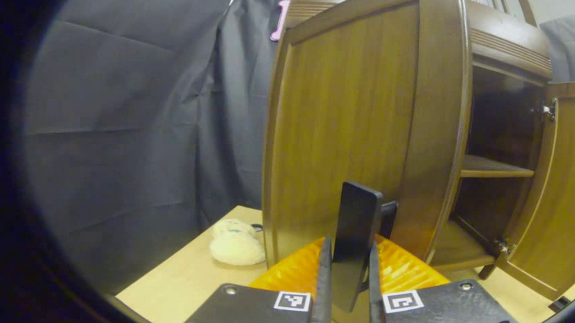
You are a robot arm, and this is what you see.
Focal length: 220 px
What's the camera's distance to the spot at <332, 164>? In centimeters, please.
16.6 centimeters
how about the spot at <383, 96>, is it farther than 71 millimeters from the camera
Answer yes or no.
yes
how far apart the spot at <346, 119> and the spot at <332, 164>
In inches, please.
1.6 inches
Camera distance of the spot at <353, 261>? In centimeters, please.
10.8 centimeters
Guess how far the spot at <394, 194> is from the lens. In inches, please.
5.0 inches
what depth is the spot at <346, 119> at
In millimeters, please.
153 millimeters
